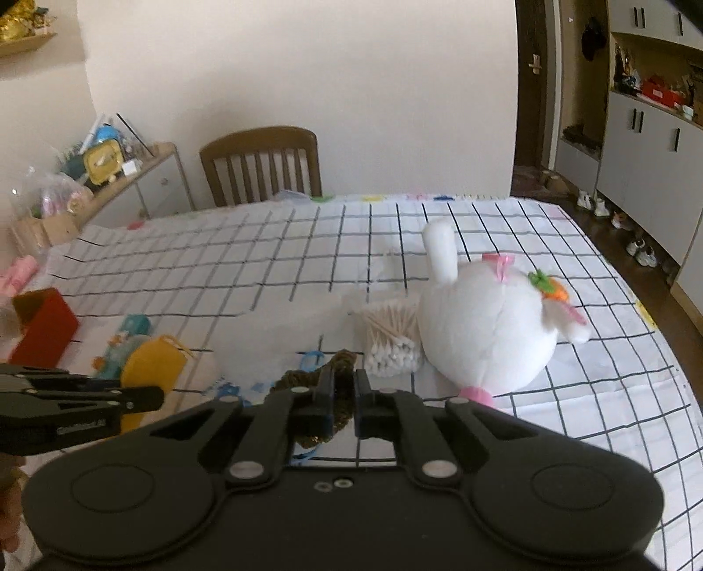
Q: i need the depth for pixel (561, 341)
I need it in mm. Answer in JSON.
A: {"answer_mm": 250}
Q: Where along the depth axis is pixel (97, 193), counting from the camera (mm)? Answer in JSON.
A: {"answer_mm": 778}
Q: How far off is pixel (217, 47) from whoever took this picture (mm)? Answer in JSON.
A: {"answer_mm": 814}
